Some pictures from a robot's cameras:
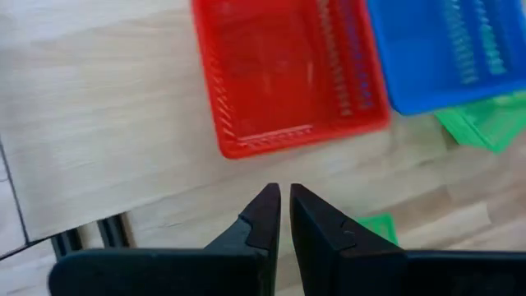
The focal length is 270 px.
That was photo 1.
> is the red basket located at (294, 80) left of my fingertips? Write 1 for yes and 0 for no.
0
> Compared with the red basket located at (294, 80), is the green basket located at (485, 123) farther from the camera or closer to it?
farther
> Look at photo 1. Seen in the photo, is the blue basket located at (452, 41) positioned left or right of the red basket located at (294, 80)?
right
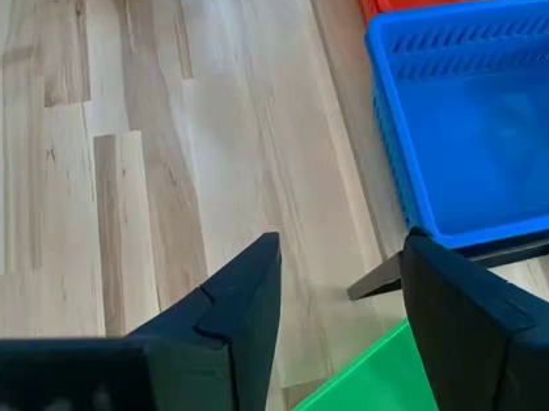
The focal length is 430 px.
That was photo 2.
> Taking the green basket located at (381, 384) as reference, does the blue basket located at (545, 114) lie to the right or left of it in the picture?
right
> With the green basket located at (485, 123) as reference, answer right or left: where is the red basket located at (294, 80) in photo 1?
left
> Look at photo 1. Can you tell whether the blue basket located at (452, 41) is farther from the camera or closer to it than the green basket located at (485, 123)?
closer
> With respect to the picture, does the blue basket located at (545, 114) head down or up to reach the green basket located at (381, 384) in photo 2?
down
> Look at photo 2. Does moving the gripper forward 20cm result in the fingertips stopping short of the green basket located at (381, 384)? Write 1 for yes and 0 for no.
0
